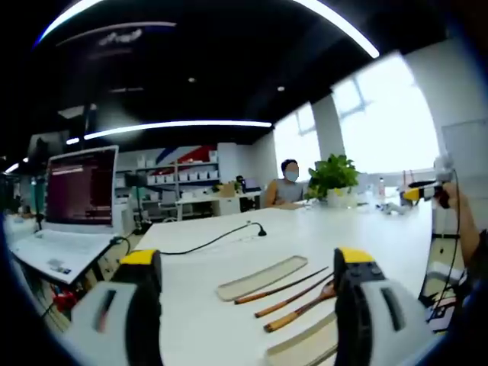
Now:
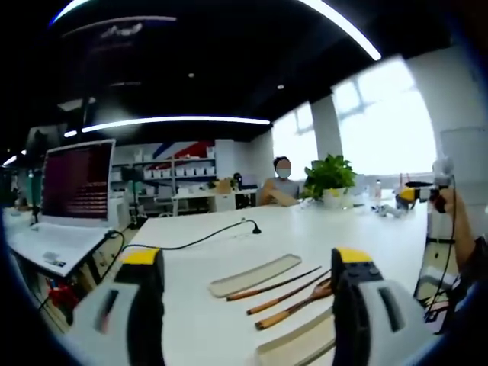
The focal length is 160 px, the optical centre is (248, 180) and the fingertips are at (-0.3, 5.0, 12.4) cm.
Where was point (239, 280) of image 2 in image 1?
[246, 283]
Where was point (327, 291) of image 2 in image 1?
[333, 292]
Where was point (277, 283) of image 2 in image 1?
[284, 285]
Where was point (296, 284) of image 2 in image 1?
[303, 286]
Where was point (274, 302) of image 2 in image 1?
[282, 304]
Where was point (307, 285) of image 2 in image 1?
[315, 286]
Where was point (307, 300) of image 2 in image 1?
[315, 300]
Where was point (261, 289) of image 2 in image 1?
[268, 291]
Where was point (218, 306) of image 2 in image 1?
[226, 309]
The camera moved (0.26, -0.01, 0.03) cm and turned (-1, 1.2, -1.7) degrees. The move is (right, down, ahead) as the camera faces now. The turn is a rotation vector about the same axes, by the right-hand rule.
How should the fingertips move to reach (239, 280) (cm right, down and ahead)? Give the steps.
Match in image 1: (246, 283)
Lens distortion: too large to triangulate
Estimated depth ~ 30.4 cm
Right of the camera ~ -2.1 cm
Down from the camera ~ 22.0 cm
From the fingertips = (right, down, depth) - fingertips = (-2.1, 22.0, 30.4) - (-0.3, 5.0, 12.4) = (-1.8, 17.0, 18.0) cm
Would closing now pinch that exact spot? no
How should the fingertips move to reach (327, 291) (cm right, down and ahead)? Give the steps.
Match in image 1: (333, 292)
Lens distortion: too large to triangulate
Estimated depth ~ 21.0 cm
Right of the camera ~ 14.3 cm
Down from the camera ~ 20.0 cm
From the fingertips = (right, down, depth) - fingertips = (14.3, 20.0, 21.0) - (-0.3, 5.0, 12.4) = (14.6, 15.0, 8.6) cm
Would closing now pinch that exact spot? no
